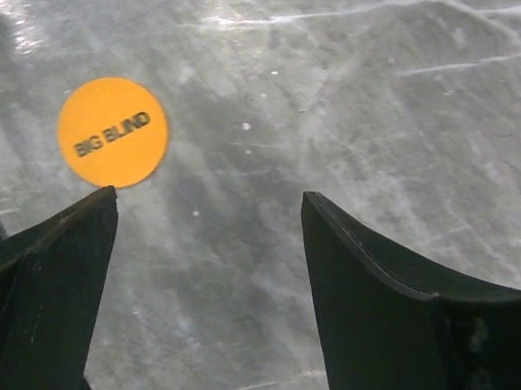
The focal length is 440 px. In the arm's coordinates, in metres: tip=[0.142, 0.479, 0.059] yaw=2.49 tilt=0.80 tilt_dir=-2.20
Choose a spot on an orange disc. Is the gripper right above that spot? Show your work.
Orange disc: at (112, 127)
Going straight down, the gripper lands at: (214, 178)
Offset right in the image ~ -0.045 m
Offset up in the image ~ 0.022 m
Image right, in the arm's axes = (cos(yaw), sin(yaw)) = (cos(2.49), sin(2.49)) = (-0.795, 0.606)
Image up, in the arm's axes = (-sin(yaw), cos(yaw)) = (-0.606, -0.795)
Move = offset right * image right + offset up * image up = -0.045 * (-0.795, 0.606) + 0.022 * (-0.606, -0.795) = (0.022, -0.045) m
New position = tip + move = (0.142, 0.479) + (0.022, -0.045) = (0.164, 0.434) m
Distance to move = sqrt(0.022**2 + (-0.045)**2) = 0.050 m
Lined up (within 0.02 m)? 0.050 >= 0.02, so no
